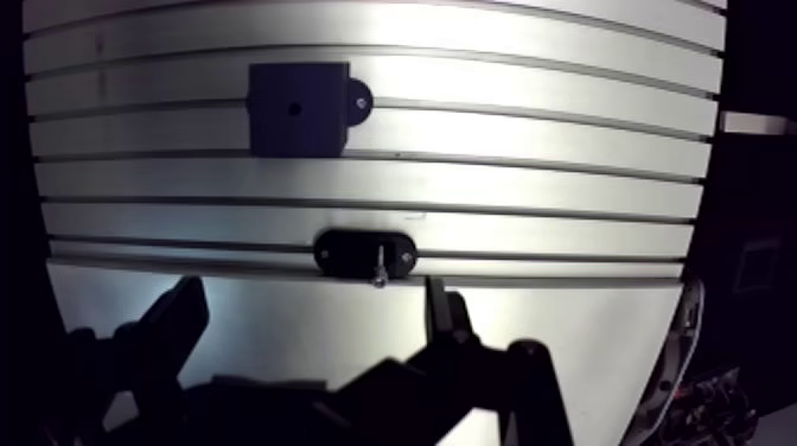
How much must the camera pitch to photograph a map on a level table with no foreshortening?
21 degrees
